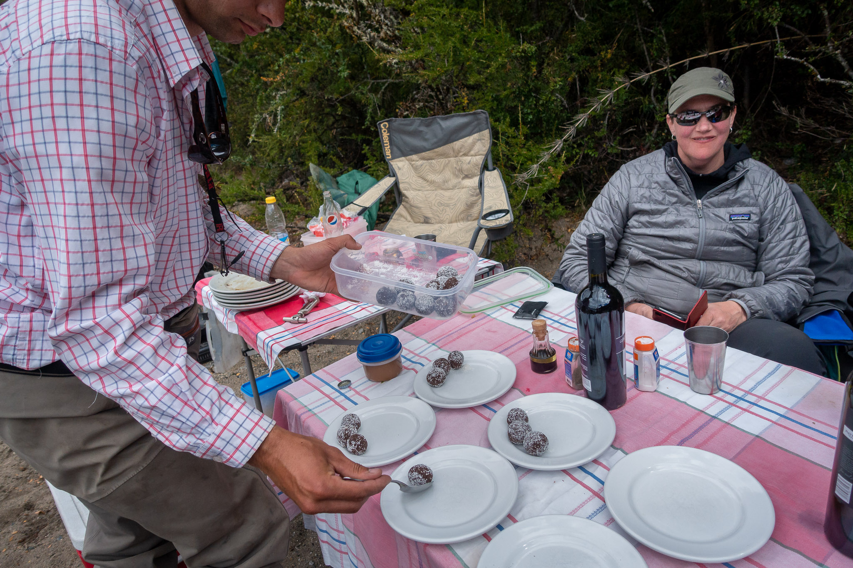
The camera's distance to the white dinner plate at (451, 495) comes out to 87.2 cm.
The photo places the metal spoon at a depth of 87.8 cm.
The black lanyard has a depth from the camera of 126.7 cm.
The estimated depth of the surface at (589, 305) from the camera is 94.4 cm.
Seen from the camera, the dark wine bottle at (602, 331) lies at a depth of 94.5 cm.
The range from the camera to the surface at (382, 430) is 104.3 cm.
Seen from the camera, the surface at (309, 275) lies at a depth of 140.5 cm.
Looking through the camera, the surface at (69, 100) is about 77.0 cm away.
